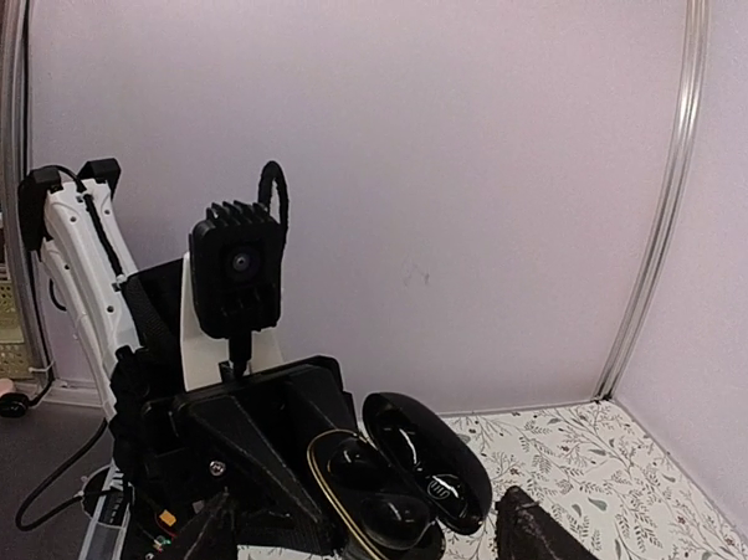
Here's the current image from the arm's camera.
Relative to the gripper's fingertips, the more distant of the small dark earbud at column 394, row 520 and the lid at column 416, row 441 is the lid.
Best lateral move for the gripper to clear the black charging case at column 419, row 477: left.
